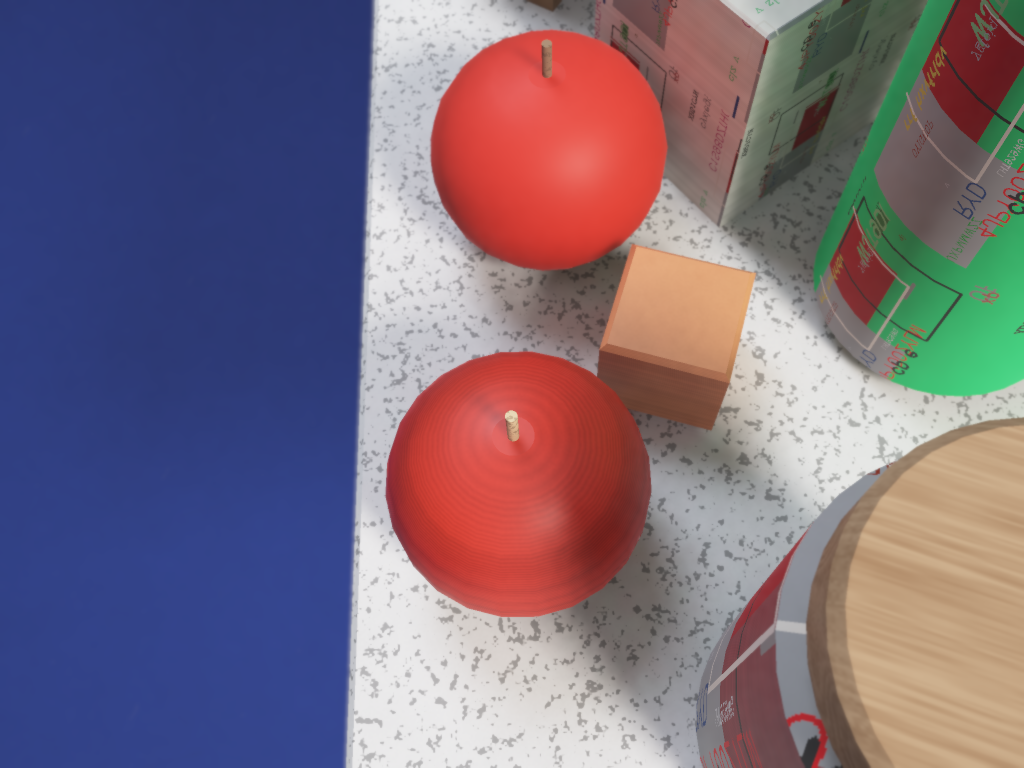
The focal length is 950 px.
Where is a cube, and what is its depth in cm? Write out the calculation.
Location: (674, 335)
Opposite edges: (652, 414), (691, 258)
Apparent span = √((691 − 652)² + (414 − 258)²) = 161 px
Physical span ≈ 4.3 cm
Distance = focal length × physical span / apparent span = 950 × 4.3 / 161 = 25.4 cm
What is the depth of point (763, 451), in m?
0.25
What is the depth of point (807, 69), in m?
0.24
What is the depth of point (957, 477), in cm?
13.0
